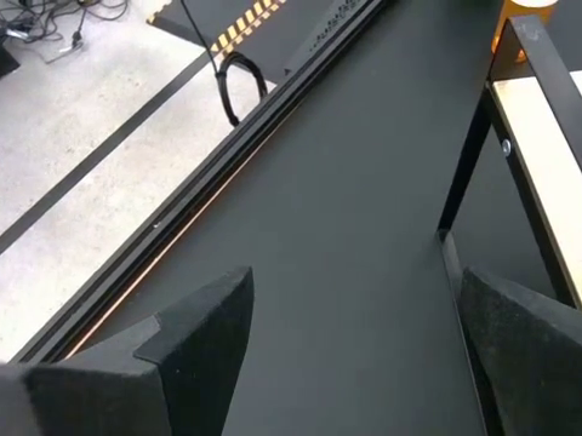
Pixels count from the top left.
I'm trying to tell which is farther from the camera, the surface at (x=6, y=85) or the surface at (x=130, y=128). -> surface at (x=6, y=85)
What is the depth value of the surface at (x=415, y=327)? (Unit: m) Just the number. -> 0.27
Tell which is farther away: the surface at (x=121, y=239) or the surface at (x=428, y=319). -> surface at (x=121, y=239)
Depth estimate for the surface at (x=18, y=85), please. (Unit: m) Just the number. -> 1.84
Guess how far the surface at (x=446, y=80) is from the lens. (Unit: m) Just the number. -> 0.37
